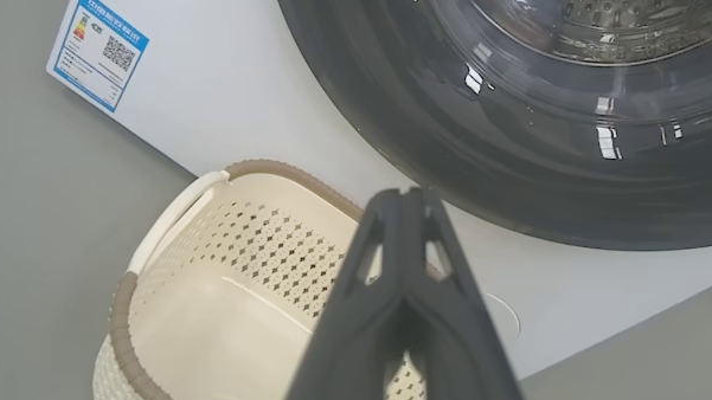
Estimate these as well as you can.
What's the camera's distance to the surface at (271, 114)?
20.4 inches
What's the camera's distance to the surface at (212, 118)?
21.5 inches
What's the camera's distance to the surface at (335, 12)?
15.7 inches
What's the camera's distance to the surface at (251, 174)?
19.1 inches
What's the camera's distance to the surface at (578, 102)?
16.8 inches
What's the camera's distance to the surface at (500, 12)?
16.1 inches
